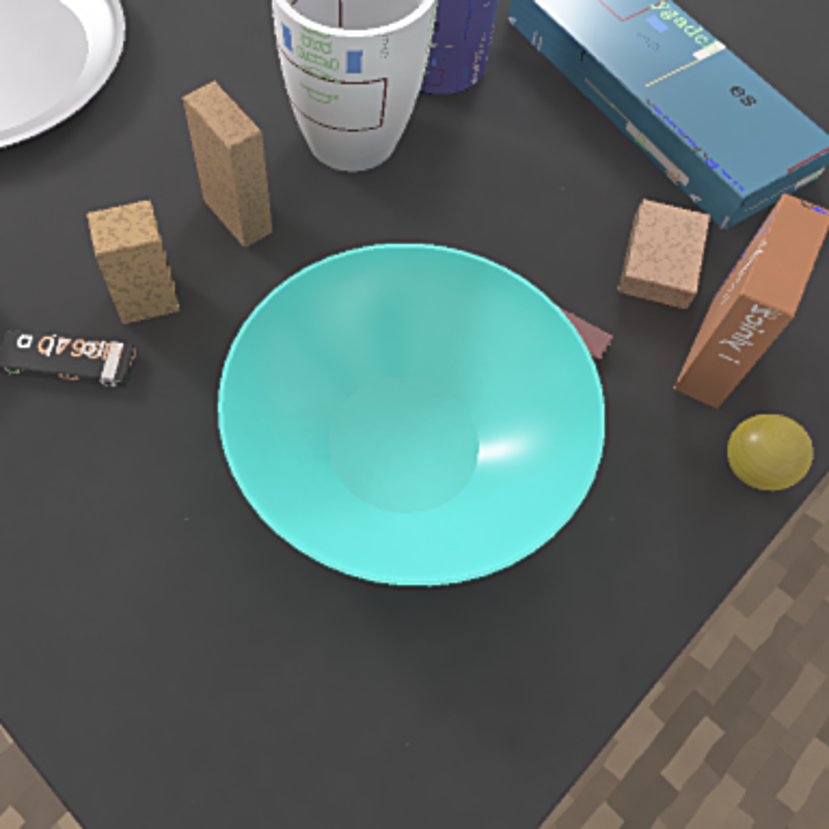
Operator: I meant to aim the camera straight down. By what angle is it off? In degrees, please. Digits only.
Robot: 27
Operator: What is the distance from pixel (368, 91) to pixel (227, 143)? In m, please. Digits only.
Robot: 0.088
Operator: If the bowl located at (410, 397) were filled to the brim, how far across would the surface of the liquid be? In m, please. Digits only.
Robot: 0.186
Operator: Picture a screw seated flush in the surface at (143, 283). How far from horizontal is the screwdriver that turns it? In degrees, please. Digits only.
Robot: 0
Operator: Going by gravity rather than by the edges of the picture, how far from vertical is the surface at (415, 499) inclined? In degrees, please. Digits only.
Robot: 89
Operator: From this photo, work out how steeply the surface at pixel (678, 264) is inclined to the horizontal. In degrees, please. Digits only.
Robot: 0
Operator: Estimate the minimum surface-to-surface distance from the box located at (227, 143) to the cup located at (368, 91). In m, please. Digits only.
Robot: 0.042
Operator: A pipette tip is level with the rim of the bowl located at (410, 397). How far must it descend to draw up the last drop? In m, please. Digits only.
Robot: 0.053
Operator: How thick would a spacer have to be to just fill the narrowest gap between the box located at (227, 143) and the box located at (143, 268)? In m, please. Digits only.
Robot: 0.046
